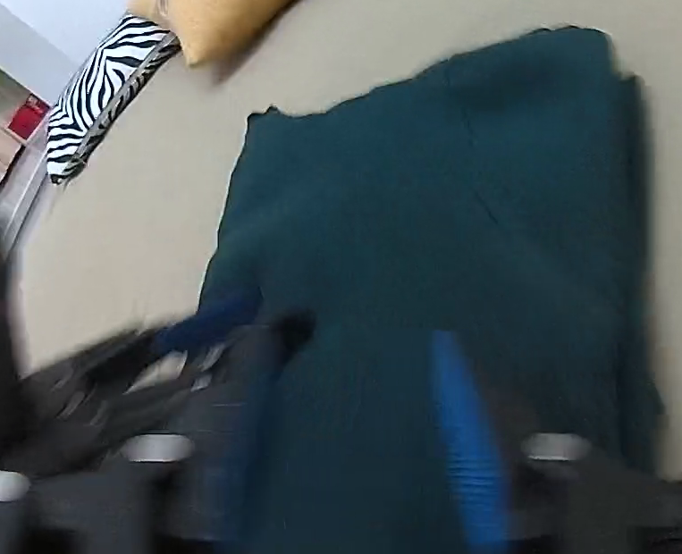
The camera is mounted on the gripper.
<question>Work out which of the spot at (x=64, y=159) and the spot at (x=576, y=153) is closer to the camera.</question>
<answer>It's the spot at (x=576, y=153).</answer>
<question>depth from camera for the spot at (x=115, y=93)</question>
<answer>The camera is 76.4 cm from the spot at (x=115, y=93).</answer>
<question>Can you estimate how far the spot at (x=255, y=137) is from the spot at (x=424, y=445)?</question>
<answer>I'd say 25.5 cm.</answer>
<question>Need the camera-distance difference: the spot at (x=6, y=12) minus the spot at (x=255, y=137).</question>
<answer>About 142.7 cm further away.</answer>
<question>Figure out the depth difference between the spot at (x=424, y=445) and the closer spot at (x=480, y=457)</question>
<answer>The spot at (x=424, y=445) sits 9.3 cm further back.</answer>
